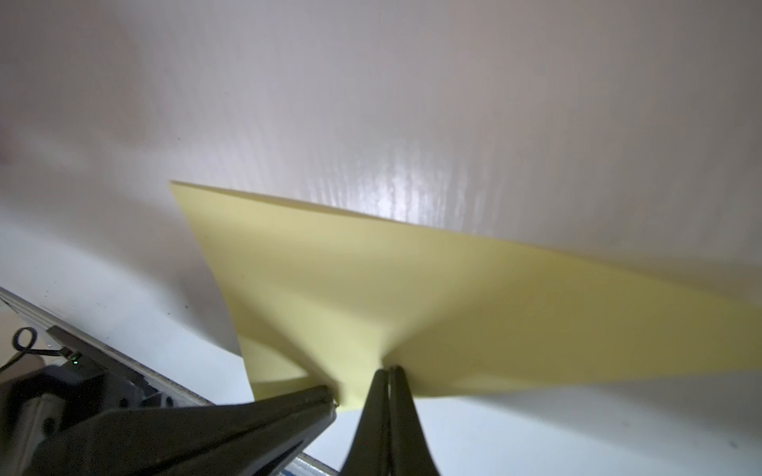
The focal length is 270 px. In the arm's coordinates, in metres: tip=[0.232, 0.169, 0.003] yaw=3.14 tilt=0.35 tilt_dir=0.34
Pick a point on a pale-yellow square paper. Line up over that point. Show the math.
Pale-yellow square paper: at (453, 296)
Going straight down, the gripper lands at: (388, 382)
Error right in the picture ≈ 0.017 m
Error up in the picture ≈ 0.047 m
Picture right, in the arm's axes = (cos(yaw), sin(yaw)) = (cos(3.14), sin(3.14)) = (-1.000, 0.002)
Picture up, in the arm's axes = (-sin(yaw), cos(yaw)) = (-0.002, -1.000)
Move = error right * picture right + error up * picture up = 0.017 * (-1.000, 0.002) + 0.047 * (-0.002, -1.000) = (-0.017, -0.047) m
Goal = tip + move = (0.232, 0.169) + (-0.017, -0.047) = (0.215, 0.122) m
Distance to move = sqrt((-0.017)^2 + (-0.047)^2) = 0.050 m
Lined up already (within 0.02 m)? 0.050 >= 0.02, so no
